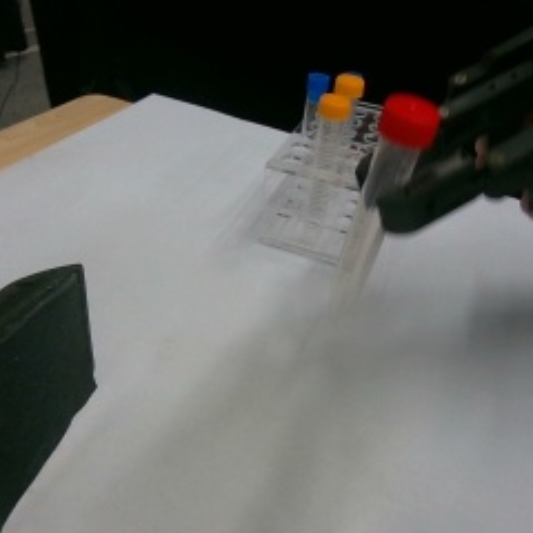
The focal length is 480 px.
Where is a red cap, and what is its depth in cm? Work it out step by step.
Position in the image: (411, 116)
Edge pixels: (383, 112), (436, 129)
Apparent size = √((436 − 383)² + (129 − 112)²) = 56 px
Actual size ≈ 2.0 cm
Distance from the camera = focal length × actual size / apparent size = 480 × 2.0 / 56 = 17.1 cm
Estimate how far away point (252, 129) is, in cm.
55.7
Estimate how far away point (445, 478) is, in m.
0.253
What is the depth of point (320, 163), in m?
0.352
